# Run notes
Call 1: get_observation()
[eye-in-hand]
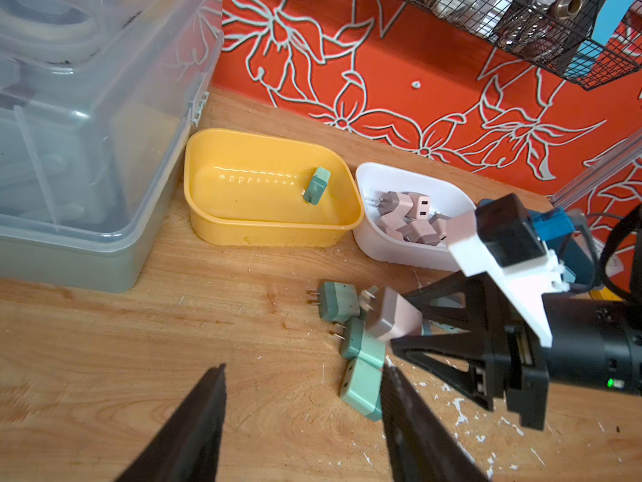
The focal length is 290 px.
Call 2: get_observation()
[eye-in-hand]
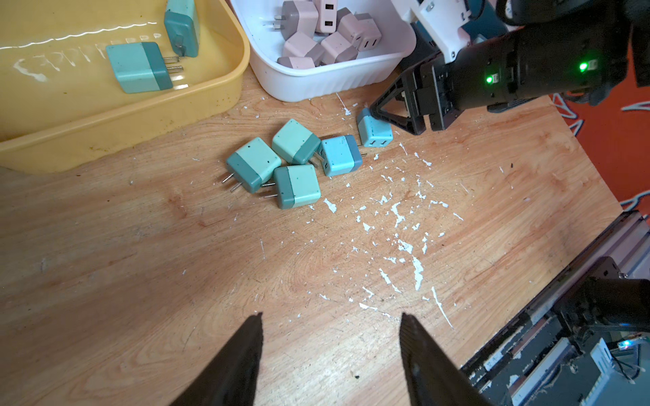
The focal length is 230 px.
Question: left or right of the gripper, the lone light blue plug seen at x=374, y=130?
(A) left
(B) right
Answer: B

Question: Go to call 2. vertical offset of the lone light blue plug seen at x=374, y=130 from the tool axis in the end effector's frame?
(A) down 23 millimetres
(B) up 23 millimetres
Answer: B

